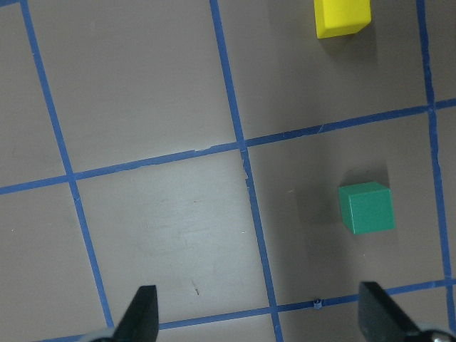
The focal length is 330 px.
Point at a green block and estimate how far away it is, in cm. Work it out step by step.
Position in the image: (366, 202)
Opposite edges: (341, 211), (392, 204)
Size in the image = √((392 − 341)² + (211 − 204)²) = 51 px
True size ≈ 6.0 cm
Distance from the camera = focal length × true size / size in the image = 330 × 6.0 / 51 = 38.8 cm
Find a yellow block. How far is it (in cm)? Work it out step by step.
Position in the image: (338, 17)
Opposite edges: (315, 19), (370, 19)
Size in the image = 370 − 315 = 55 px
True size ≈ 5.9 cm
Distance from the camera = focal length × true size / size in the image = 330 × 5.9 / 55 = 35.4 cm
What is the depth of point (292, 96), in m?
0.42
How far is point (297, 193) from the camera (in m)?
0.44
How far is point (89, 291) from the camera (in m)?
0.48
